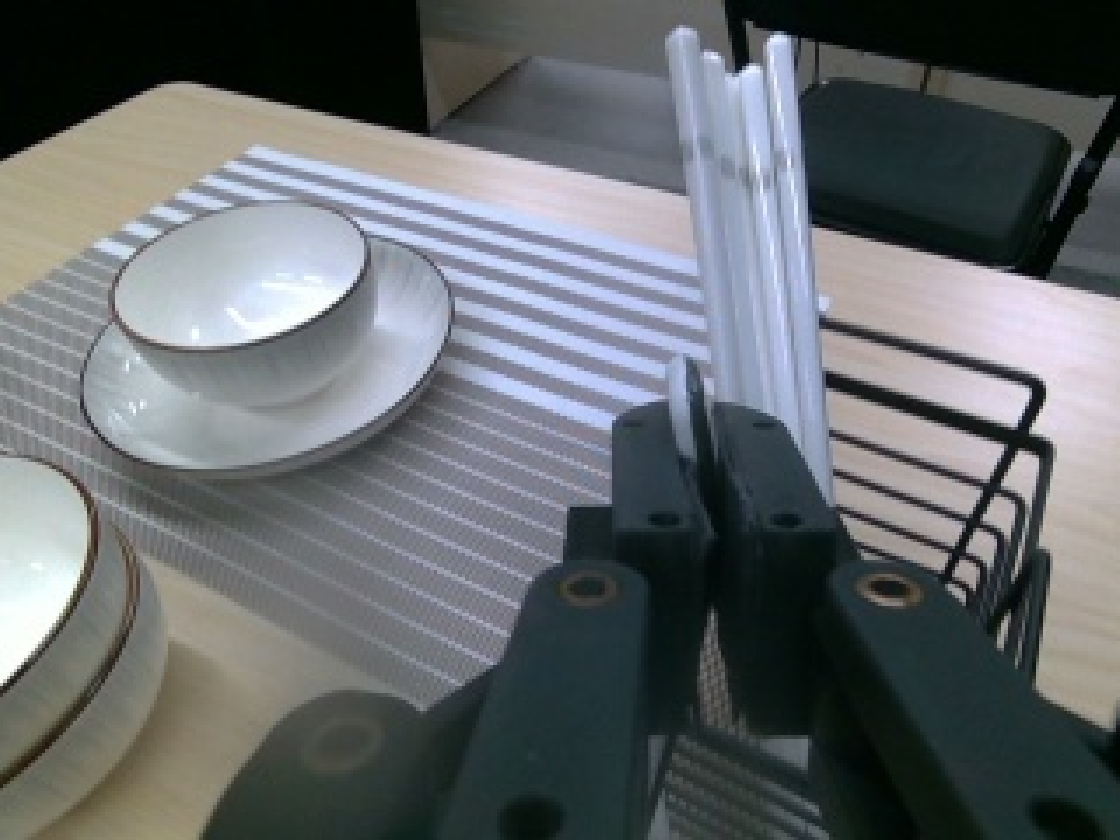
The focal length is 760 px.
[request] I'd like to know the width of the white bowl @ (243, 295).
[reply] About 10.8 cm
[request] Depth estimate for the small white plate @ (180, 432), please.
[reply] About 37.1 cm
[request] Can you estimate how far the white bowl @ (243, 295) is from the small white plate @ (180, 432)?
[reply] About 7.4 cm
